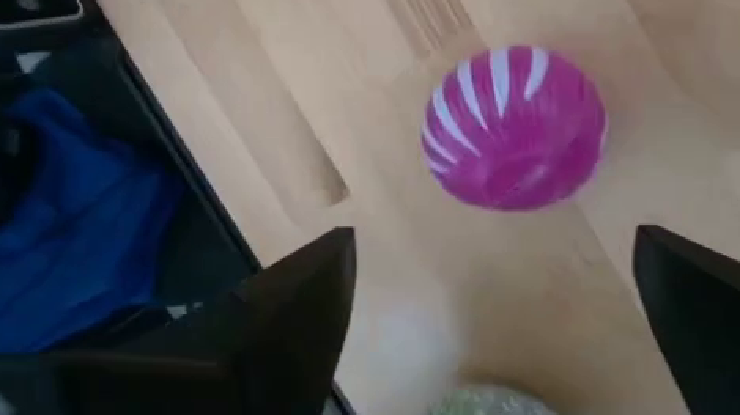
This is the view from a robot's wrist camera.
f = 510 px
Prompt: The striped magenta ball near (510,129): lateral and vertical shift needed to align the TCP? In cm, please.
Response: Move 0.6 cm to the right and 1.7 cm up.

Prompt: Would moving the gripper 1.5 cm in its pointing direction leave it still before the striped magenta ball near (510,129)? True or false?
Response: True.

